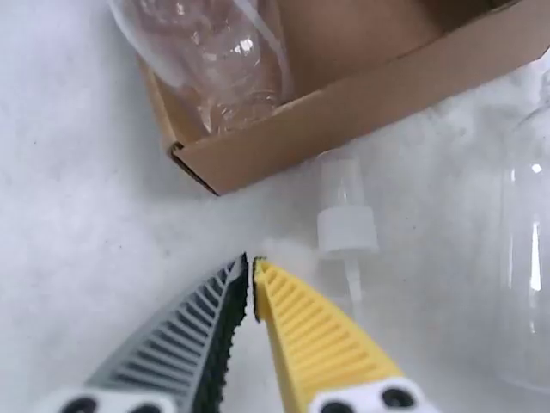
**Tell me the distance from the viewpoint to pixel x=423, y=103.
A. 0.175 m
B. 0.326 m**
A.

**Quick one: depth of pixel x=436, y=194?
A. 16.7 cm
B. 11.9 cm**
A.

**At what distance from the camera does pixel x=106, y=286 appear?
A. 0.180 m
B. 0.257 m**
A.

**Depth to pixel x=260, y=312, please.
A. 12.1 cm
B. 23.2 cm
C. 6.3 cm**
A.

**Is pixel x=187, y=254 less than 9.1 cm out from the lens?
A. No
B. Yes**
A.

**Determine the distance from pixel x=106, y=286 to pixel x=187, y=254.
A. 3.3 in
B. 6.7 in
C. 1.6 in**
C.

